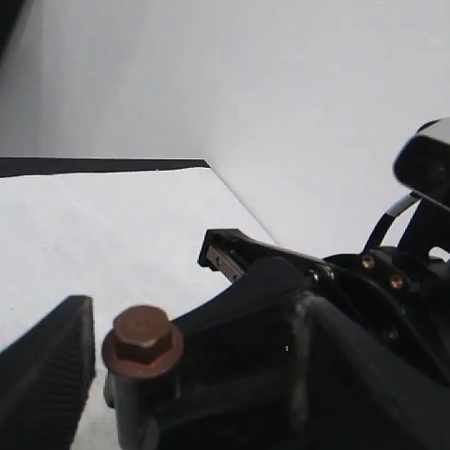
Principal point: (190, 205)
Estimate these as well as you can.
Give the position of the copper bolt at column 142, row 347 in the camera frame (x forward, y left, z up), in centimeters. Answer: (11.0, 1.1, -3.4)
